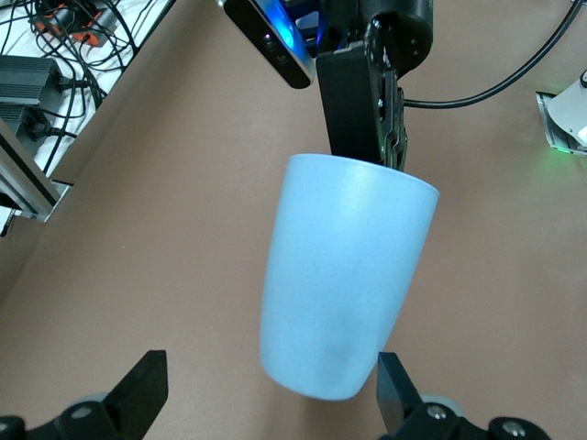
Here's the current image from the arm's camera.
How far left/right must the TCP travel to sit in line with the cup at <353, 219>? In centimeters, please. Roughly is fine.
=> Right by 3 centimeters.
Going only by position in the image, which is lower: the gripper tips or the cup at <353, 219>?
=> The gripper tips.
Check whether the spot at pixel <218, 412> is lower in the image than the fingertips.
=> Yes.
